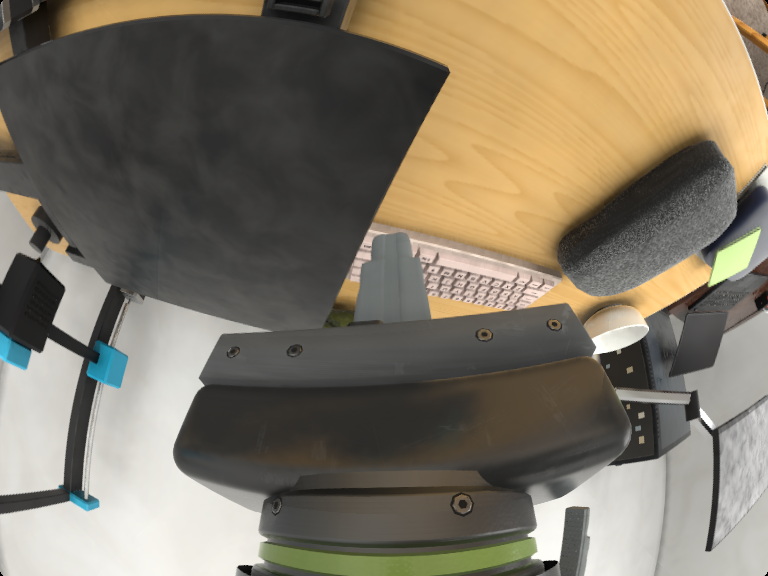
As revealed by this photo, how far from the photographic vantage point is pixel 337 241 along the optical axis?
0.712ft

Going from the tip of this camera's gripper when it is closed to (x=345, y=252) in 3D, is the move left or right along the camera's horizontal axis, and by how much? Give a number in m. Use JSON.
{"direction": "left", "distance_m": 0.036}

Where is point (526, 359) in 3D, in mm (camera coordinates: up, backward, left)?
(-17, -62, -34)

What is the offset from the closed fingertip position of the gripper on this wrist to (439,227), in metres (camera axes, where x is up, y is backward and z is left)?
(0.048, -0.160, -0.059)

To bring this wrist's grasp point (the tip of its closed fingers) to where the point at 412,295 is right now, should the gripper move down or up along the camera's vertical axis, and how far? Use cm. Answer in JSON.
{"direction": "down", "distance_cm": 2.5}

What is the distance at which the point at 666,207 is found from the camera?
0.590 ft

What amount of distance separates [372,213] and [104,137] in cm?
21.6

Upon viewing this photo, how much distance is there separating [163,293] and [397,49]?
1.387 feet

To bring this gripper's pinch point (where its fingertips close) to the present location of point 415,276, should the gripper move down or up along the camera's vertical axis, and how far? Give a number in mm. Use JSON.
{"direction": "down", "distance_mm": 17}

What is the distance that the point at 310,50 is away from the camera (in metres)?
0.095

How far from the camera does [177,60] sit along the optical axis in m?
0.087

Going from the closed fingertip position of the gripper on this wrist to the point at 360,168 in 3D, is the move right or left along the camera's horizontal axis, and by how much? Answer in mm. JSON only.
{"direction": "left", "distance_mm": 18}

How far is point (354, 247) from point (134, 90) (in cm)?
19.8

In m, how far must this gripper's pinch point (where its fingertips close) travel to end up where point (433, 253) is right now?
0.181

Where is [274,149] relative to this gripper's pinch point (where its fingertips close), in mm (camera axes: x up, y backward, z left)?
(58, 17, 68)

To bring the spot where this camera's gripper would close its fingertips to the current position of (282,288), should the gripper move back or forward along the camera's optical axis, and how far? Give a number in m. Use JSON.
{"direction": "forward", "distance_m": 0.128}

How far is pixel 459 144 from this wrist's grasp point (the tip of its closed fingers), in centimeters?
13.6

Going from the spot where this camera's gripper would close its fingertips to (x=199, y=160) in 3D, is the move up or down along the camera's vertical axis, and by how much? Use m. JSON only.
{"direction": "up", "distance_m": 0.061}

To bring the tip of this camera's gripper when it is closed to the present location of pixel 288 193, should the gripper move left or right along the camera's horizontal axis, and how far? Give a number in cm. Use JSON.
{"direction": "left", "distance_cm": 6.8}

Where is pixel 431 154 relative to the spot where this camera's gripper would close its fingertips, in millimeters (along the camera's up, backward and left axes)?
(98, -76, -38)
